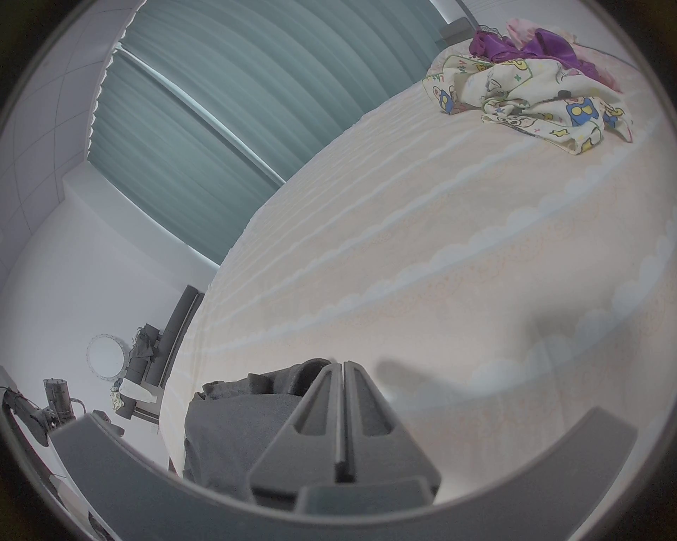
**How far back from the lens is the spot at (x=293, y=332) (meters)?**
0.177 m

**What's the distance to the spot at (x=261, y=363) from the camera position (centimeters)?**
18.3 cm

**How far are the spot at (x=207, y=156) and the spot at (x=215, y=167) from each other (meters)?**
0.123 m

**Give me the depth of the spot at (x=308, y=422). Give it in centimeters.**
4.9 cm

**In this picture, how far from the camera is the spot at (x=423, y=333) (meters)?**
0.096 m

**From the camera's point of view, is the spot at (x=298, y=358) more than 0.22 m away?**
no

